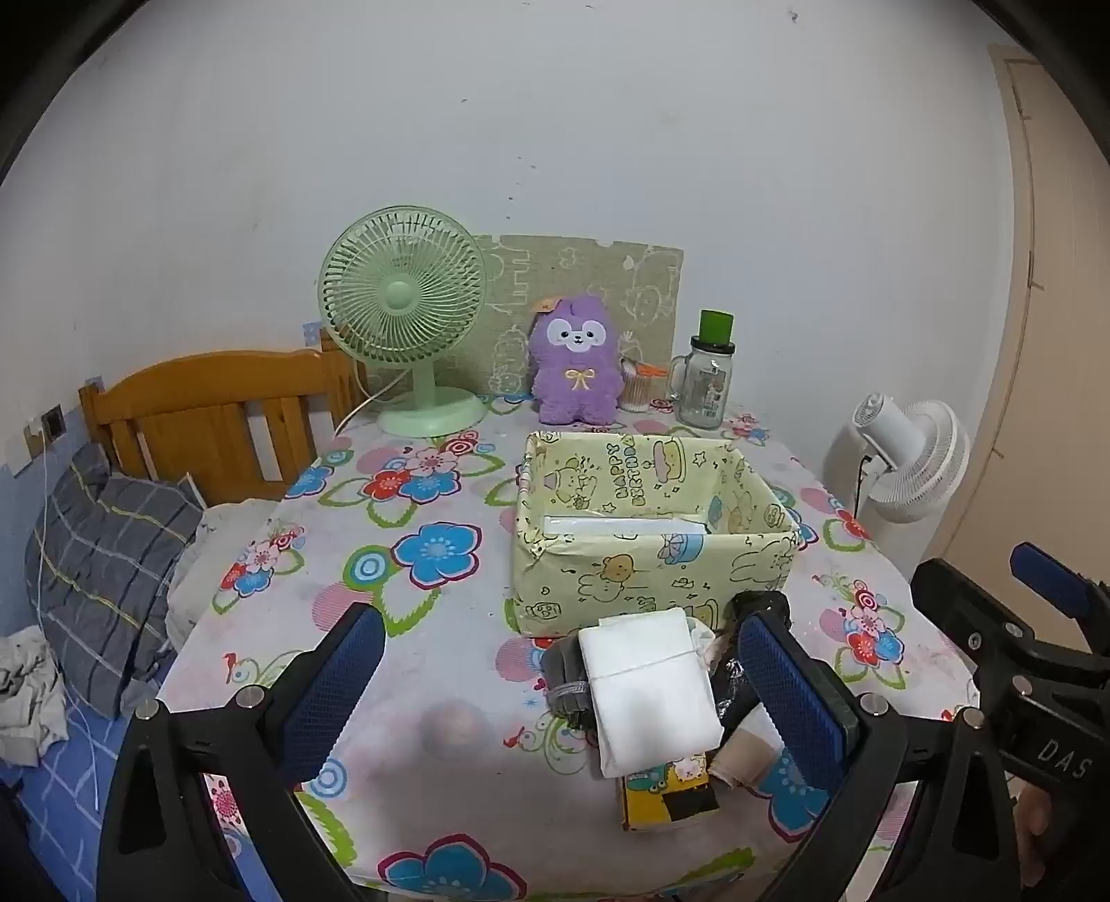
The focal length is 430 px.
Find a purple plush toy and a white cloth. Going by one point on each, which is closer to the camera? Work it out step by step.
Purple plush toy: at (572, 343), depth ≈ 63.1 cm
White cloth: at (649, 681), depth ≈ 21.3 cm
Depths: 21.3 < 63.1
Closer: white cloth
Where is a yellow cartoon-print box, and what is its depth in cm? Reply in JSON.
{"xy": [741, 540], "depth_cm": 26.0}
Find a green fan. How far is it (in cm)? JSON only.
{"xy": [402, 279], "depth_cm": 44.3}
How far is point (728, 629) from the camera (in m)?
0.306
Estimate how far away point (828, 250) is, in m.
0.638
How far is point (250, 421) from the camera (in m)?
0.733
